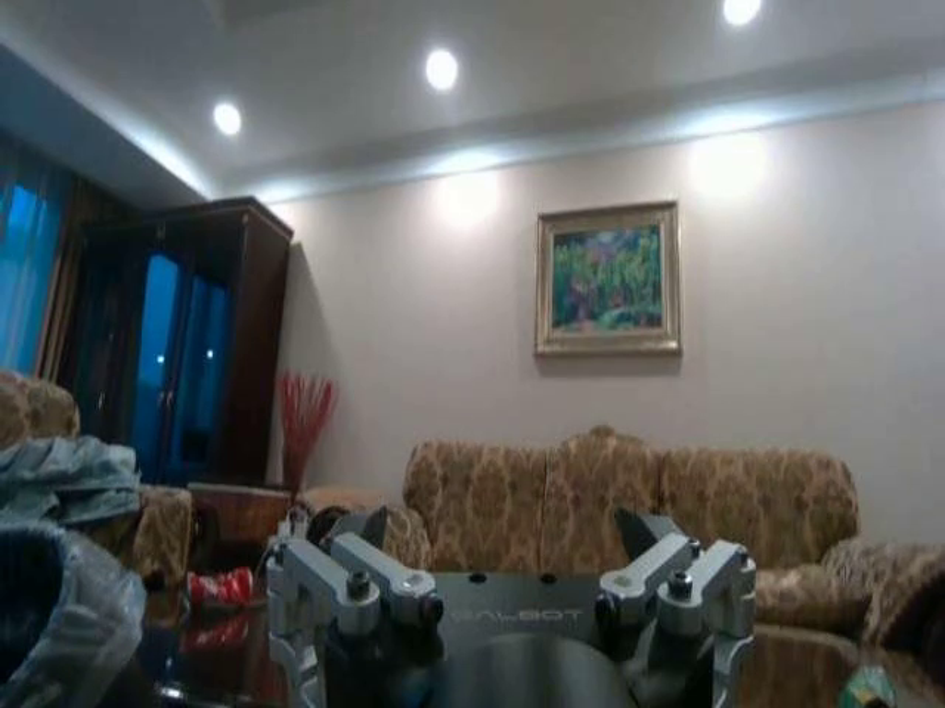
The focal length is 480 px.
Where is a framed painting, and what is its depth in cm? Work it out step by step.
Position in the image: (609, 261)
Edges: (538, 278), (678, 278)
Size in pixels = 678 − 538 = 140 px
True size ≈ 74.8 cm
Distance = focal length × true size ÷ size in pixels = 480 × 74.8 ÷ 140 = 256.5 cm
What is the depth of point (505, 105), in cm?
284.2
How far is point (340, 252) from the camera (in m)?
3.220
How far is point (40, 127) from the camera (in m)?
2.971
